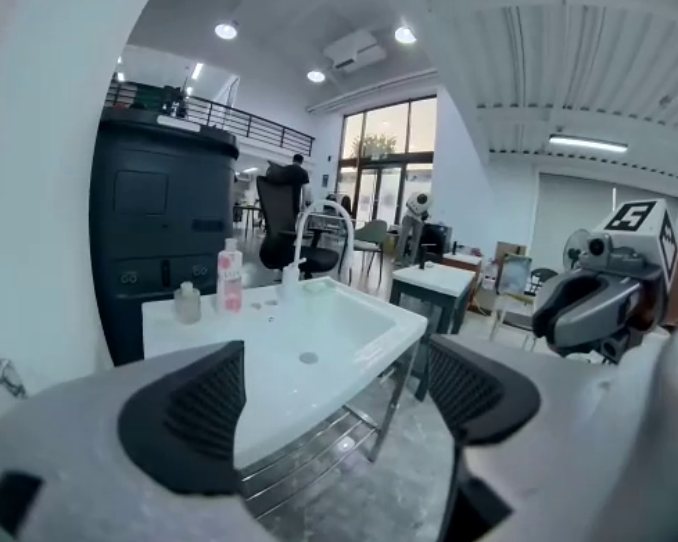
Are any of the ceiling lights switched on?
Yes, several are on.
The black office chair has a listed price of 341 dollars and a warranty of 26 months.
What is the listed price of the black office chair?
The black office chair has a listed price of 341 dollars.
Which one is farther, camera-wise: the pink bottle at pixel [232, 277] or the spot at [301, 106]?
the spot at [301, 106]
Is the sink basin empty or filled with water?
Empty.
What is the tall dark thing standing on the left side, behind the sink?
It is a large dark plastic bin-like container.
